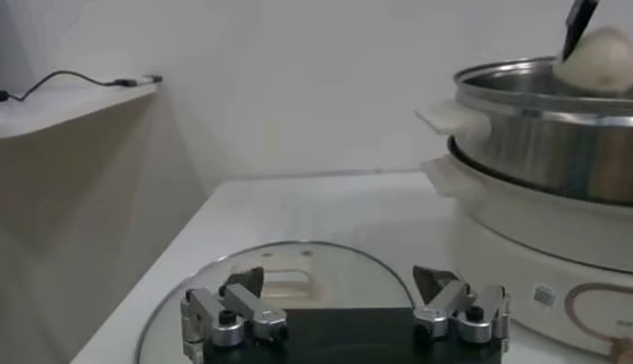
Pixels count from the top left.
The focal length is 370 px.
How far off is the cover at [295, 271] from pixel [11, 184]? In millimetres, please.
That's roughly 796 mm.
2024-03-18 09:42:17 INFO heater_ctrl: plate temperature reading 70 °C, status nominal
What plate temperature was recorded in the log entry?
70 °C
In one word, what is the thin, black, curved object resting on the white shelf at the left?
Cable
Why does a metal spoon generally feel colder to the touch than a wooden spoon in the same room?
Metal conducts heat away from the hand more quickly than wood does.
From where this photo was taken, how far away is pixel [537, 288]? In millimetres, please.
About 314 mm.
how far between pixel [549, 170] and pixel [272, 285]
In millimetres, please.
264 mm
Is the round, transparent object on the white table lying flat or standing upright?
Lying flat
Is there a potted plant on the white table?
No
